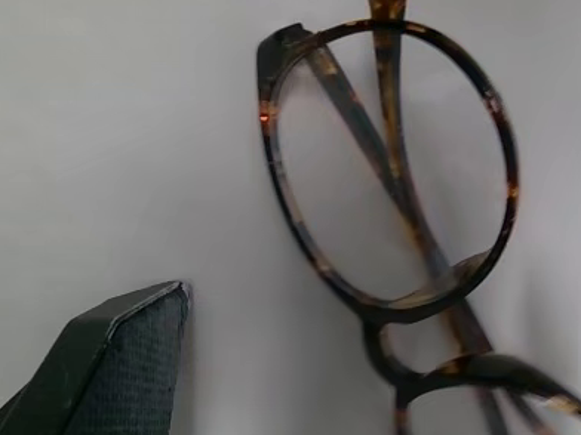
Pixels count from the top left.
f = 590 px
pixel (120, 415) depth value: 7.1 centimeters
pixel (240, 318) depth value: 10.8 centimeters
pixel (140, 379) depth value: 7.8 centimeters
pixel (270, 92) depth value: 11.7 centimeters
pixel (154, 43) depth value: 10.9 centimeters
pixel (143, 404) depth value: 7.8 centimeters
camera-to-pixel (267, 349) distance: 11.0 centimeters
